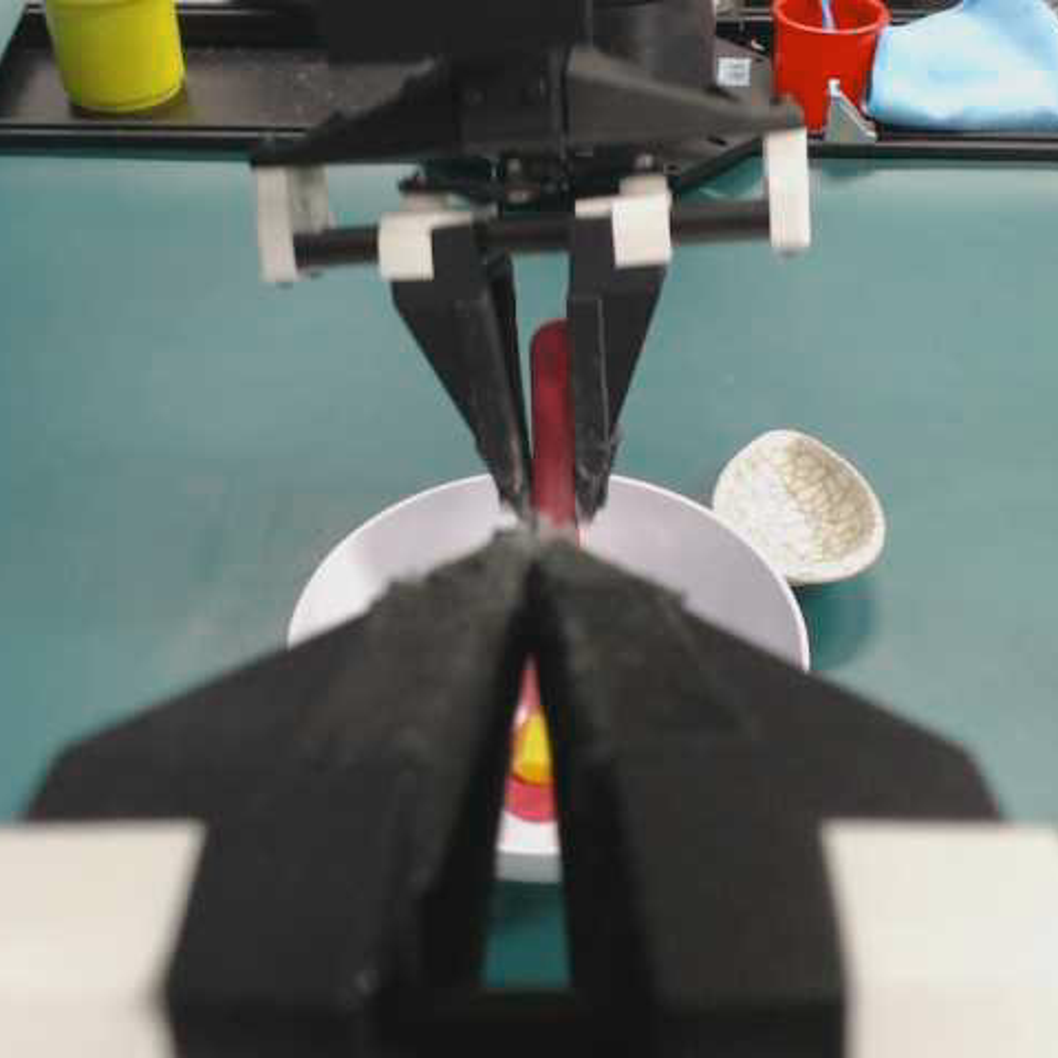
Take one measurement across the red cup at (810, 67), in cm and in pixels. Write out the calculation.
Actual span ≈ 5.3 cm
Endpoints: (772, 67), (871, 67)
Span in pixels = 871 - 772 = 99 px
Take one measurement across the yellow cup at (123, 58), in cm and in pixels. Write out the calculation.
Actual span ≈ 6.7 cm
Endpoints: (54, 58), (184, 58)
Span in pixels = 184 - 54 = 130 px
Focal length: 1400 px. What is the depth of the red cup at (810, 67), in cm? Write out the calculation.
Distance from the camera = focal length × actual span / span in pixels = 1400 × 5.3 / 99 = 74.9 cm
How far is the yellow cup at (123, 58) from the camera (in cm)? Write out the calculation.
Distance from the camera = focal length × actual span / span in pixels = 1400 × 6.7 / 130 = 72.2 cm
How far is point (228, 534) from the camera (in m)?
0.493
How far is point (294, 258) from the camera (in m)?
0.318
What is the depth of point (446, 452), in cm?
52.6
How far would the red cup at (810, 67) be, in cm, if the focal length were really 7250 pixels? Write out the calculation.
Distance from the camera = focal length × actual span / span in pixels = 7250 × 5.3 / 99 = 388.1 cm
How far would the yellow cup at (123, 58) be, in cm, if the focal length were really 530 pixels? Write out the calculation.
Distance from the camera = focal length × actual span / span in pixels = 530 × 6.7 / 130 = 27.3 cm
